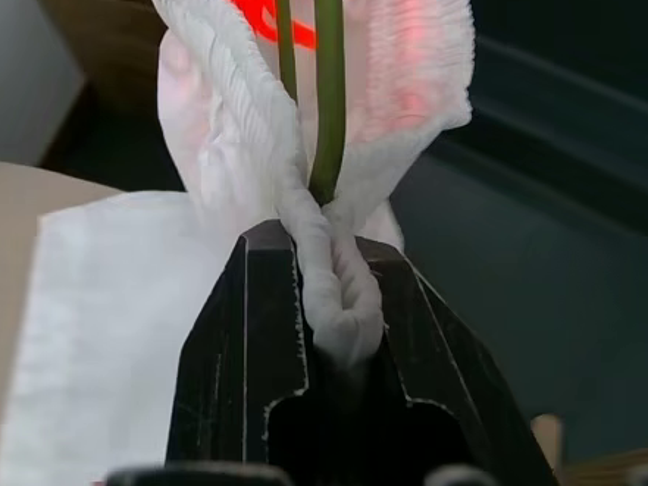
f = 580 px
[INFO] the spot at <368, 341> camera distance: 6.4 cm
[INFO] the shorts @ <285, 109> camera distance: 8.7 cm
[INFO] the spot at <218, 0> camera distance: 9.9 cm
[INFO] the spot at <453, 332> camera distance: 6.8 cm
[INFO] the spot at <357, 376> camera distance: 6.5 cm
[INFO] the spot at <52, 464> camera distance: 29.0 cm
